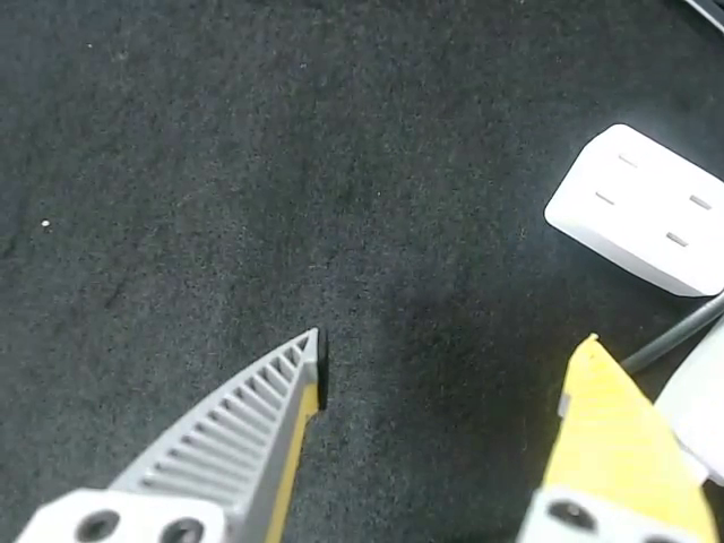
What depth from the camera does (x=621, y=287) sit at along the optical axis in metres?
0.157

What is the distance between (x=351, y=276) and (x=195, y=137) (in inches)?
2.74

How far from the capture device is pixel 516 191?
16.2 centimetres

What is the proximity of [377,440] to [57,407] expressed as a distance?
0.105m

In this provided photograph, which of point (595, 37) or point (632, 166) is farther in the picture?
point (595, 37)

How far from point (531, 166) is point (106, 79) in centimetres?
14.3

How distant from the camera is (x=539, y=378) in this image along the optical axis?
0.157m

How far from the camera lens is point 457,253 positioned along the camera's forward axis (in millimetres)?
162

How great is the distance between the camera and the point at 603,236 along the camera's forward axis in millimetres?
141

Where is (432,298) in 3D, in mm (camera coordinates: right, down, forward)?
(26, 10, 162)

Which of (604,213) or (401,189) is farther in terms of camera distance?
(401,189)

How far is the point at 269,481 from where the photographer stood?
0.089 meters

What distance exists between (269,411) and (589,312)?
10.7cm

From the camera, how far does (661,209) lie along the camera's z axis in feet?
0.458

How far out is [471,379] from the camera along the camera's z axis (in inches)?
6.26

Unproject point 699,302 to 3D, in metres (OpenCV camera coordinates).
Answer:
(0.105, 0.011, 0.155)

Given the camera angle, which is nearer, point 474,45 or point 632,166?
point 632,166

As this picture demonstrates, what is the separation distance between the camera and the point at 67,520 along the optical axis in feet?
0.228

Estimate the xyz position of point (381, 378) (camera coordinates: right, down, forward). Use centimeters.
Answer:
(1.0, 3.5, 16.1)

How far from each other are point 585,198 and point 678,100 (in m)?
0.053

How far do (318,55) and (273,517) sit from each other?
0.138 m
